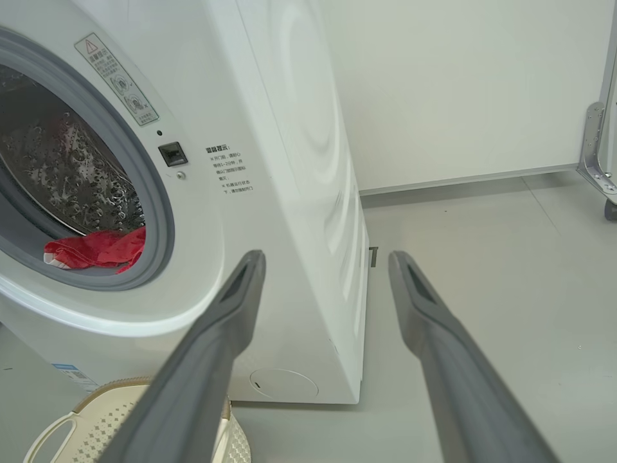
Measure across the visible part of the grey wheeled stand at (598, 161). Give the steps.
Physical size ≈ 24.2 cm
Edges: (586, 119), (616, 220)
Size in pixels = √((616 − 586)² + (220 − 119)²) = 105 px
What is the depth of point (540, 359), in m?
0.50
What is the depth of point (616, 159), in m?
0.87
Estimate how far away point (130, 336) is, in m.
0.45
